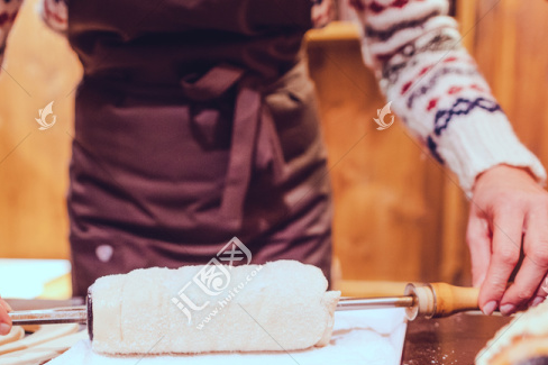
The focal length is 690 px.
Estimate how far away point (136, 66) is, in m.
0.78
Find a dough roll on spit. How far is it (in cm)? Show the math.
Position in the image: (213, 310)
Endpoints: (92, 315), (337, 301)
Span in pixels = √((337 − 92)² + (315 − 301)²) = 245 px
True span ≈ 21.8 cm
Depth = focal length × true span ÷ span in pixels = 690 × 21.8 ÷ 245 = 61.4 cm
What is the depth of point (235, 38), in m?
0.78
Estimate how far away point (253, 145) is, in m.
0.80
